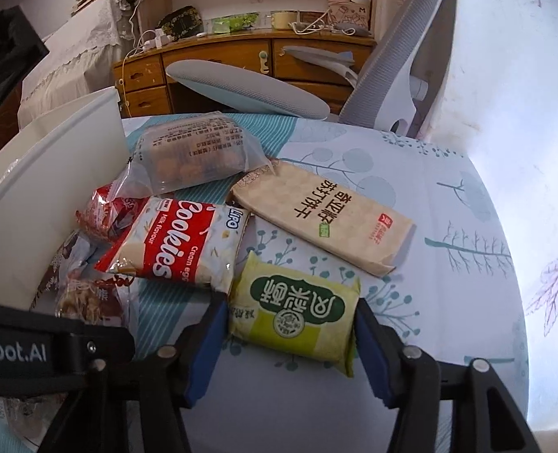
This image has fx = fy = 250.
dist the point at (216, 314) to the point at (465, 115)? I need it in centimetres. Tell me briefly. Straight line: 30.7 centimetres.
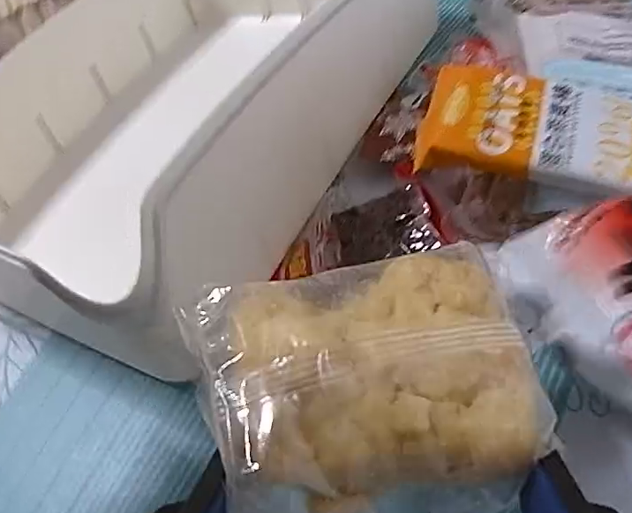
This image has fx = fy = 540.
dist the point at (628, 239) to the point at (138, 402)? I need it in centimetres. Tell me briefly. Straight line: 19.3 centimetres.
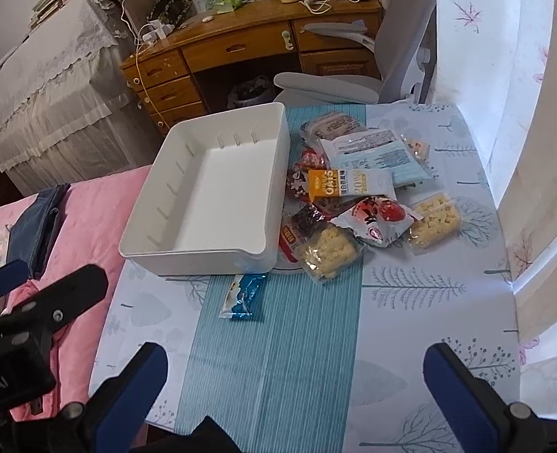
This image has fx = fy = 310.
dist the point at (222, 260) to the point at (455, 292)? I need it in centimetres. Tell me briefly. Straight line: 32.4 centimetres.
